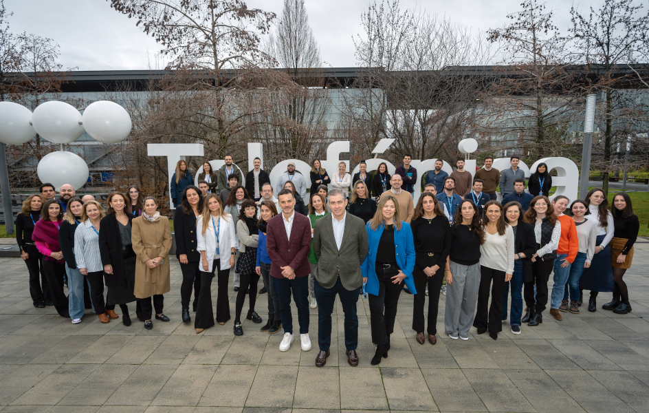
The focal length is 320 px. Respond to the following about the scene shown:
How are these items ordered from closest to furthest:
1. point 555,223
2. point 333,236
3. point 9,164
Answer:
point 333,236
point 555,223
point 9,164

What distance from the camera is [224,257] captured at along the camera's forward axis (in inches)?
174

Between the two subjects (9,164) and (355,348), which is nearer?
(355,348)

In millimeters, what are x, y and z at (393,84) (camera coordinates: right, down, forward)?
(2380, -4204, 11109)

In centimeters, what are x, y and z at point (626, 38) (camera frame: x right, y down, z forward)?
(1042, -577, 1112)

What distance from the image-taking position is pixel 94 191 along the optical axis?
18.8 m

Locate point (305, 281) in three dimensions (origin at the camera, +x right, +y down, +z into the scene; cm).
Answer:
(-23, 91, 391)

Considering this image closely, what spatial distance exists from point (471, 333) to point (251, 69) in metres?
11.7

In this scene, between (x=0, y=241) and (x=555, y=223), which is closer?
(x=555, y=223)

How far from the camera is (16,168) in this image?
1541 cm

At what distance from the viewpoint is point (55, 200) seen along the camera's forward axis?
5.11m

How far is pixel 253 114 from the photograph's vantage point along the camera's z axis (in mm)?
12516

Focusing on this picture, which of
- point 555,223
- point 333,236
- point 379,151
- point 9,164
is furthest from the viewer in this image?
point 9,164

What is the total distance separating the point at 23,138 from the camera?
22.8ft

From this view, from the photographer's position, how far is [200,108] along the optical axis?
1284 cm

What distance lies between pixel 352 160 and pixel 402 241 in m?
10.8

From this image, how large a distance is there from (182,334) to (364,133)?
10.5m

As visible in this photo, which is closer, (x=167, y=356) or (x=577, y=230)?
(x=167, y=356)

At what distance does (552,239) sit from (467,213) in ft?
4.66

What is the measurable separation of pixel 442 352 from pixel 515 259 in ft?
5.25

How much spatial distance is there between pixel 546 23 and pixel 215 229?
15.0 metres

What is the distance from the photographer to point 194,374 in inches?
138

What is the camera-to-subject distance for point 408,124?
448 inches
